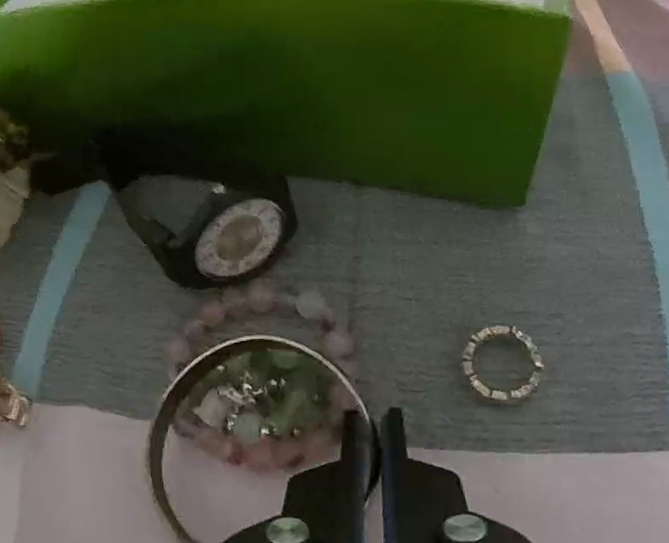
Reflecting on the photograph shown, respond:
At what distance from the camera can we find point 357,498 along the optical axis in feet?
0.294

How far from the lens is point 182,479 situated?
0.130 metres

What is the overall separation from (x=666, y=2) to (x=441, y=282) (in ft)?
0.763

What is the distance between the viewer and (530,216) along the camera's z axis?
161 millimetres

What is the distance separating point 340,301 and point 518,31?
0.088m

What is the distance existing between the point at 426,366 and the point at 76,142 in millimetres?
160

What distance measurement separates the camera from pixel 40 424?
14.1cm

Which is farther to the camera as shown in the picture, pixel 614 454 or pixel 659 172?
pixel 659 172

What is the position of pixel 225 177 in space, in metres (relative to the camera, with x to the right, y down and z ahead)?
(-0.036, -0.031, 0.170)

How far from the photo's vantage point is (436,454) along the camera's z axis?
127mm

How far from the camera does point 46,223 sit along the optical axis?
18.3 cm

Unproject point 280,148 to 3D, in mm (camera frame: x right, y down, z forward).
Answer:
(-17, -39, 166)

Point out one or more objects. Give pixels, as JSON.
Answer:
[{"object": "silver bangle", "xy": [165, 421]}]

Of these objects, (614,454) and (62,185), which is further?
(62,185)

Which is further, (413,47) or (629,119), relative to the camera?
(629,119)

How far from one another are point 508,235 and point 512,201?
0.036ft

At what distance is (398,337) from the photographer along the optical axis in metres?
0.145

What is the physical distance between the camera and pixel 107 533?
0.123m
